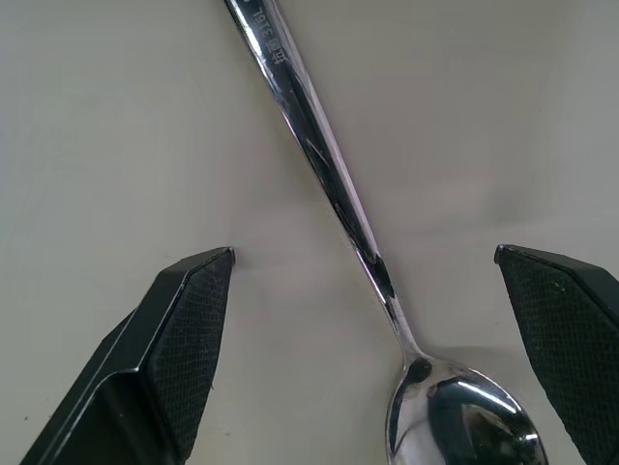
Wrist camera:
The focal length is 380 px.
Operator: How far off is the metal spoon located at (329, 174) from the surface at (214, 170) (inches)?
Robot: Roughly 1.2 inches.
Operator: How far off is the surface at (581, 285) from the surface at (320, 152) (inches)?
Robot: Roughly 2.6 inches.
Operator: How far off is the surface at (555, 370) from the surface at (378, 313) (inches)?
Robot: Roughly 1.9 inches.
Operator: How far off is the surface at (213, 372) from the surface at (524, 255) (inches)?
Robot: Roughly 3.0 inches.
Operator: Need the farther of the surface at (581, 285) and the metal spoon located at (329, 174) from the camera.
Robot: The metal spoon located at (329, 174).
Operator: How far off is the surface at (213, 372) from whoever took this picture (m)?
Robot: Roughly 0.084 metres.
